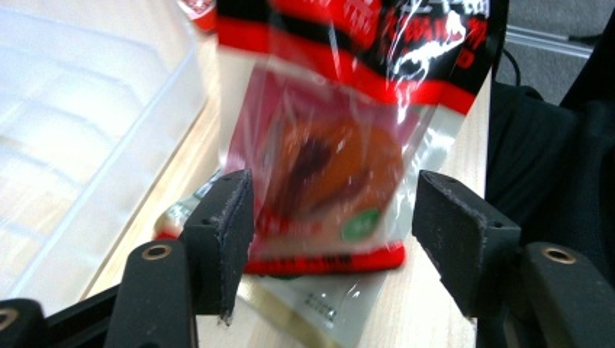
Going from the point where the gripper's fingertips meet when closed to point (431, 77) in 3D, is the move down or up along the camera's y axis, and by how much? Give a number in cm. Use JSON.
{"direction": "up", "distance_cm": 4.5}

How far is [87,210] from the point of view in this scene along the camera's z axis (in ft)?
0.470

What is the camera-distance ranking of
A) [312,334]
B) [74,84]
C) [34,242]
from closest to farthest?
[312,334], [34,242], [74,84]

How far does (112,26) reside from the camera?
10.44 inches

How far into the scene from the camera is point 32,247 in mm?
179

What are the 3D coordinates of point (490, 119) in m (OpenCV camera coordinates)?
(0.175, -0.052, 0.300)

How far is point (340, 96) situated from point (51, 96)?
0.787 ft

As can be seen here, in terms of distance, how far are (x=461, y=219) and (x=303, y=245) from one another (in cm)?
8.2

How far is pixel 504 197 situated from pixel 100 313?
29.0cm

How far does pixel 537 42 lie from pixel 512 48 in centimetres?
9.9

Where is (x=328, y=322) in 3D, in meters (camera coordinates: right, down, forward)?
(0.011, 0.075, 0.160)

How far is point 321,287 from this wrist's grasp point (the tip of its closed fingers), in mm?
74

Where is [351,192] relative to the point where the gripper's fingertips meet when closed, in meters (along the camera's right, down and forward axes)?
(0.006, -0.001, 0.001)

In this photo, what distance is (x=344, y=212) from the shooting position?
12.2 centimetres

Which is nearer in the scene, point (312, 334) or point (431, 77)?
point (431, 77)

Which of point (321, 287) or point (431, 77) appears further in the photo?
point (321, 287)

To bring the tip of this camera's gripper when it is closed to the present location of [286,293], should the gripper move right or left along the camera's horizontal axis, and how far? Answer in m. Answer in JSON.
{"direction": "left", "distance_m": 0.021}

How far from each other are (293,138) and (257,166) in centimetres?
1.5

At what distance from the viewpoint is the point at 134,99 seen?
0.228 metres

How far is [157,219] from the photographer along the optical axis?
17.9 centimetres

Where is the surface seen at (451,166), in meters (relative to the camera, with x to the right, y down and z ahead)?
(0.092, -0.005, 0.201)

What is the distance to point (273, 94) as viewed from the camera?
9.6 cm

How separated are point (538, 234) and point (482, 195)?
0.091m

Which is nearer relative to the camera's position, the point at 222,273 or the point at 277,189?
the point at 222,273

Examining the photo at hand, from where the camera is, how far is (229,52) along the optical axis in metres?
0.097

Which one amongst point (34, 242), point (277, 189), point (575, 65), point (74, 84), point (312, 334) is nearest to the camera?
point (277, 189)

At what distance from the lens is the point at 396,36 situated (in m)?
0.118
